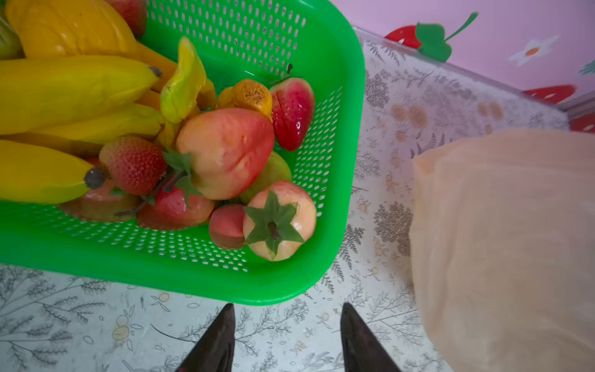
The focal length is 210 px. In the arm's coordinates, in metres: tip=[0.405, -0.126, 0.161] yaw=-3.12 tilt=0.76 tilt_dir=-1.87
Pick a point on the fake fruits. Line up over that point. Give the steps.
Fake fruits: pixel (225, 154)
Where the gripper would land: (265, 294)
Offset right in the image ≈ -0.031 m
Offset up in the image ≈ 0.084 m
Image right, in the arm's axes = (cos(yaw), sin(yaw)) = (cos(-3.12), sin(-3.12)) = (-1.000, -0.022)
Image up, in the arm's axes = (-sin(yaw), cos(yaw)) = (0.022, -1.000)
Move = offset right × image right + offset up × image up = -0.031 × (-1.000, -0.022) + 0.084 × (0.022, -1.000) = (0.033, -0.083) m
Target = tip + move = (0.405, -0.126) + (0.033, -0.083) = (0.438, -0.209) m
Distance to move = √(0.033² + (-0.083)²) = 0.089 m
Already lined up (within 0.02 m)? 0.089 ≥ 0.02, so no
